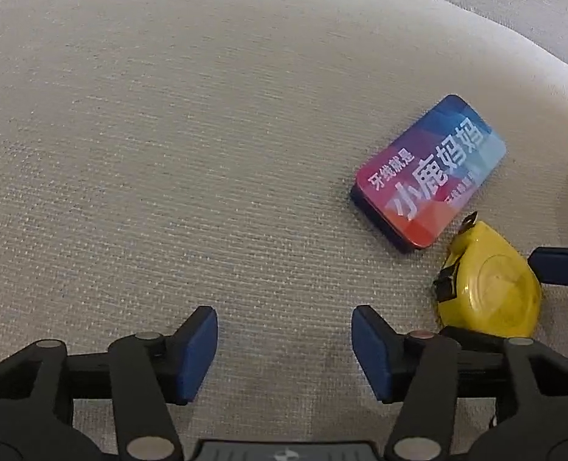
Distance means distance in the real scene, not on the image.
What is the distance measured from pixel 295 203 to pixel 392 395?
0.371 feet

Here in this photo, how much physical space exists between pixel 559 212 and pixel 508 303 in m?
0.094

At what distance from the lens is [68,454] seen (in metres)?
0.057

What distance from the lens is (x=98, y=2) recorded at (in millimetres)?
217

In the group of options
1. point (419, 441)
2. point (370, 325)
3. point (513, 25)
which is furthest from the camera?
point (513, 25)

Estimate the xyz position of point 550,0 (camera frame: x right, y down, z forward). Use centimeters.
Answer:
(23.0, -19.7, 30.8)

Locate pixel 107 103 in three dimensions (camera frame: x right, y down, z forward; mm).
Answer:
(-83, -58, 196)

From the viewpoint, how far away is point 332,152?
0.215 metres

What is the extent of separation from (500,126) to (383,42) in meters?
0.088

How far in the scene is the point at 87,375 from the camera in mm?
91

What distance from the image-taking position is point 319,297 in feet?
0.616

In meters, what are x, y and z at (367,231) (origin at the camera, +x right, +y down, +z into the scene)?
(0.038, 0.001, 0.204)

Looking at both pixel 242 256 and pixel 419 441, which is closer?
pixel 419 441

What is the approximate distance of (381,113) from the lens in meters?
0.232

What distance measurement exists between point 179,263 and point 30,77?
12.1cm

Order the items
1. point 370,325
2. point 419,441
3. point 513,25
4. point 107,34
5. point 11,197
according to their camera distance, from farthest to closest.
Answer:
point 513,25
point 107,34
point 11,197
point 370,325
point 419,441

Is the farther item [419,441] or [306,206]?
[306,206]

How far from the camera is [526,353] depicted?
0.087 meters

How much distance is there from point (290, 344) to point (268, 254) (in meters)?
0.038

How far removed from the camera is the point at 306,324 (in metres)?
0.182

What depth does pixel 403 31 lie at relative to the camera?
10.36 inches

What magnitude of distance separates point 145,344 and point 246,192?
0.347ft

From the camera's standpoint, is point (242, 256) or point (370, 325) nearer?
point (370, 325)
